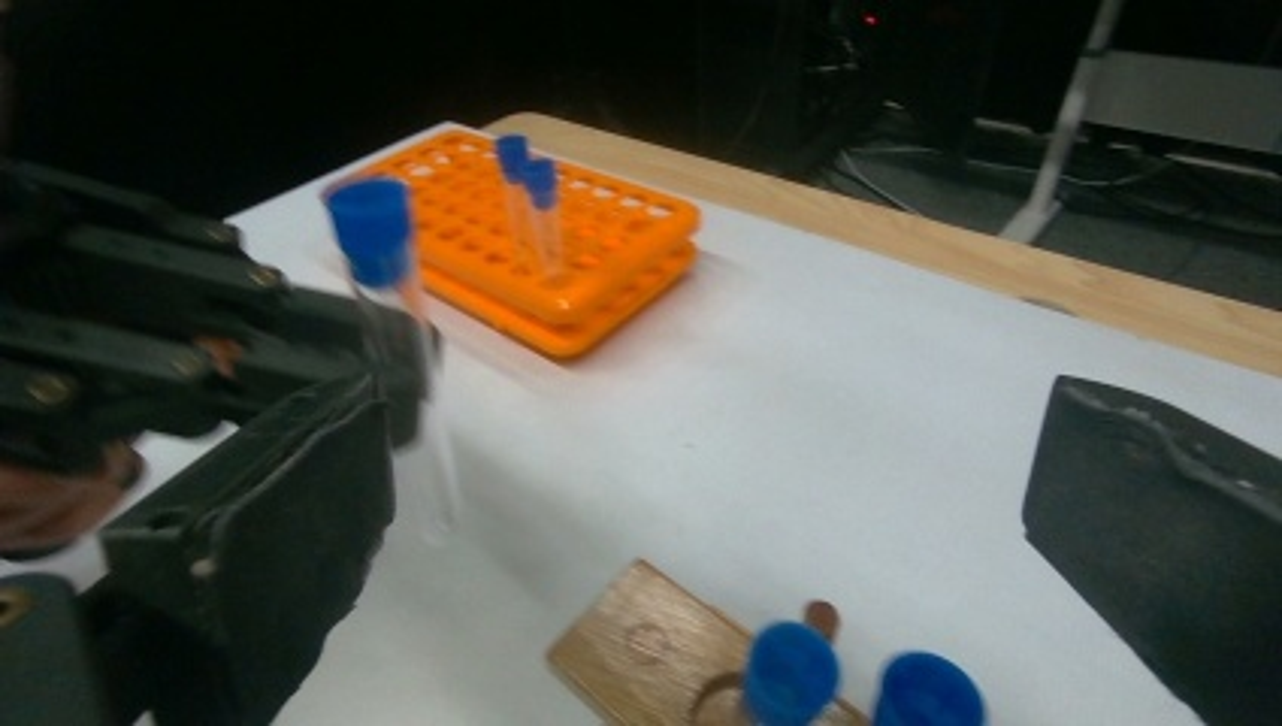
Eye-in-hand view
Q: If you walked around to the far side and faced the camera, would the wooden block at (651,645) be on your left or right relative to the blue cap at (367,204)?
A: Left.
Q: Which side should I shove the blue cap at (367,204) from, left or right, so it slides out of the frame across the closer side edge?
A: Right.
